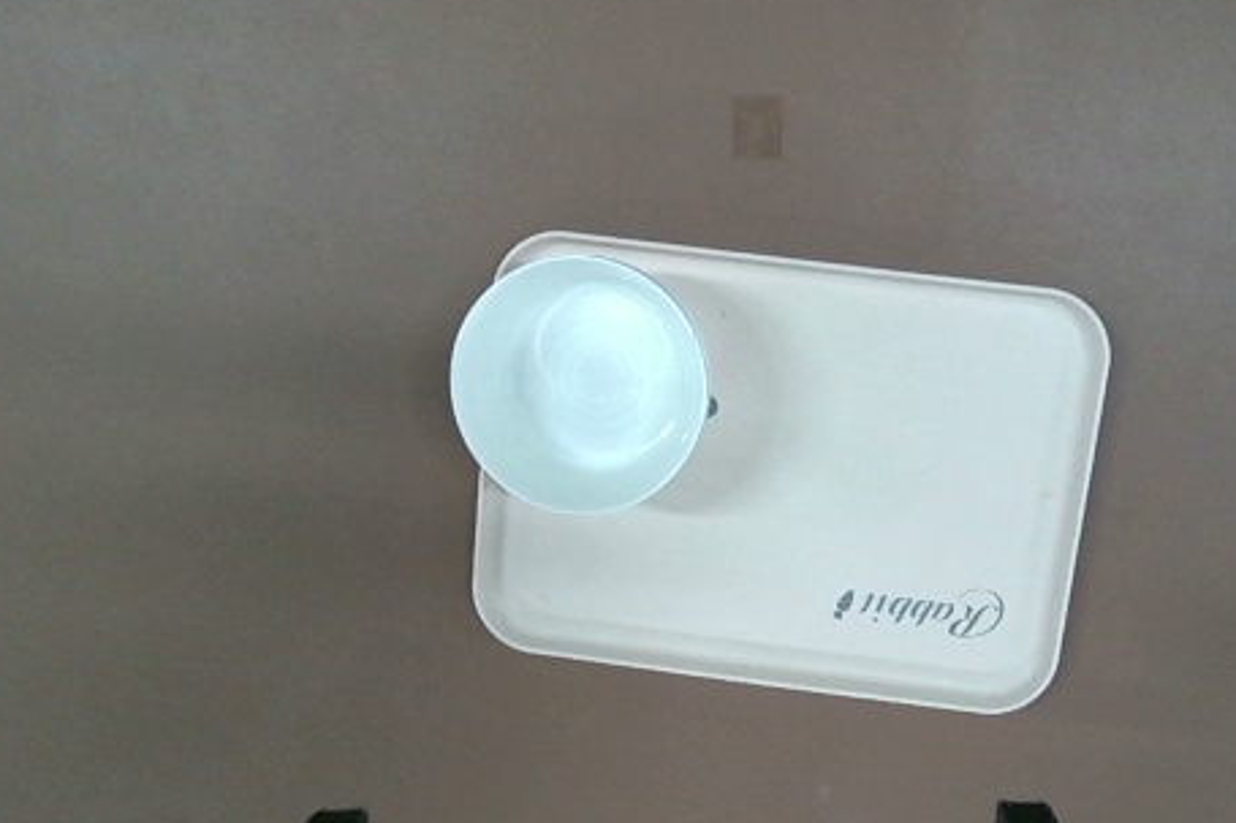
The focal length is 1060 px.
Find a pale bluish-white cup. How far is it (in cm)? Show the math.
Location: (579, 389)
Edges: (452, 384), (707, 384)
Size in the image = 707 - 452 = 255 px
True size ≈ 11.8 cm
Depth = focal length * true size / size in the image = 1060 * 11.8 / 255 = 49.1 cm
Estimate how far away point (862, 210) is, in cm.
51.7
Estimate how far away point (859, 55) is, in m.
0.51
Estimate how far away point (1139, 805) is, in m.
0.56
